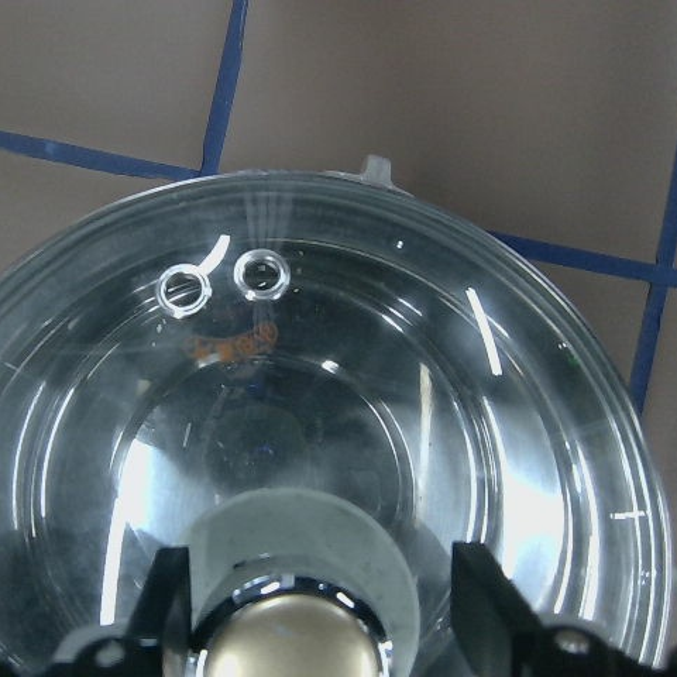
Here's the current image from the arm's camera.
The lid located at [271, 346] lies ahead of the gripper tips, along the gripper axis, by 5.7 centimeters.
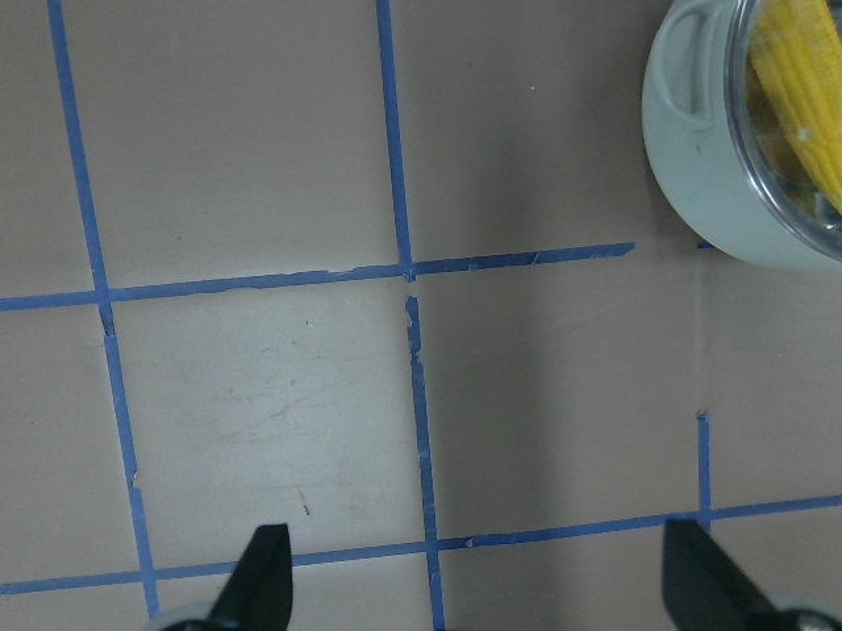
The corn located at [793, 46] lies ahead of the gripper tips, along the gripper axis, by 25.0 centimeters.
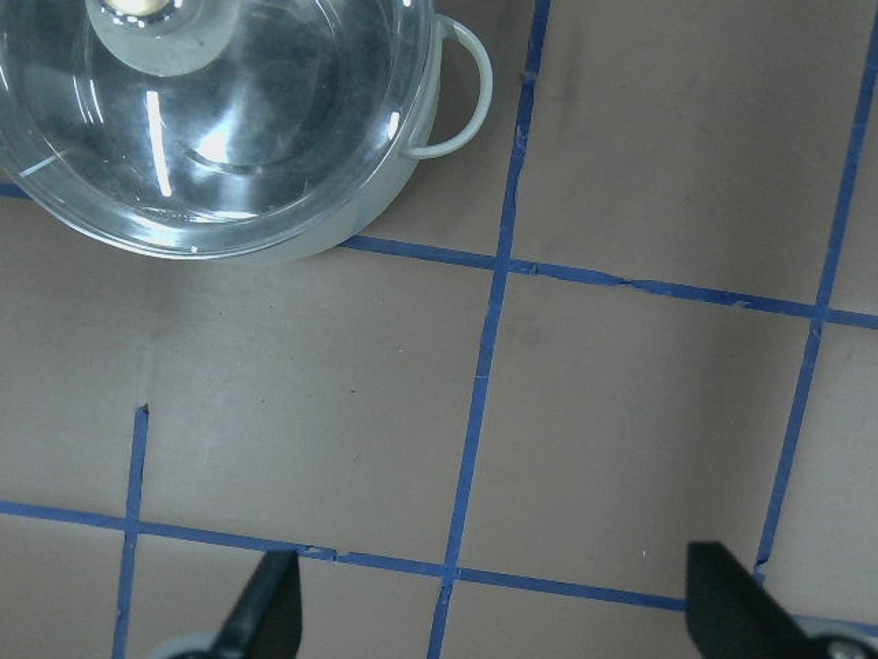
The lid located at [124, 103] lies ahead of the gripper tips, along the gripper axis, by 23.2 centimeters.
